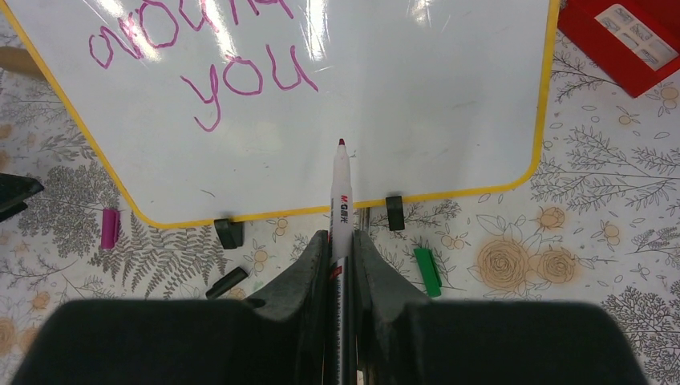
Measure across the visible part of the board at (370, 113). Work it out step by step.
True size ≈ 35.3 cm
Endpoints: (71, 113), (544, 113)
Apparent size = 544 − 71 = 473 px
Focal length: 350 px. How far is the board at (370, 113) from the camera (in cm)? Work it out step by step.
Distance = focal length × true size / apparent size = 350 × 35.3 / 473 = 26.1 cm
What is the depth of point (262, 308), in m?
0.07
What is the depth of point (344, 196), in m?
0.15
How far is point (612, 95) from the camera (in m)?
0.30
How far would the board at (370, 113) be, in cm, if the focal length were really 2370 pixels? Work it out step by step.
Distance = focal length × true size / apparent size = 2370 × 35.3 / 473 = 176.9 cm
